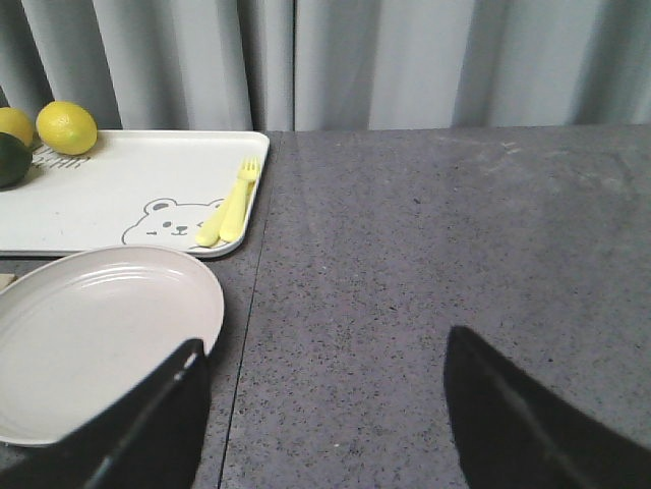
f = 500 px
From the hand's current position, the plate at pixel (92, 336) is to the left.
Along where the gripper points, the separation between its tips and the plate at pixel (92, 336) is 258 mm.
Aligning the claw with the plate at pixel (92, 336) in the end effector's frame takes 194 mm to the left and 154 mm down.
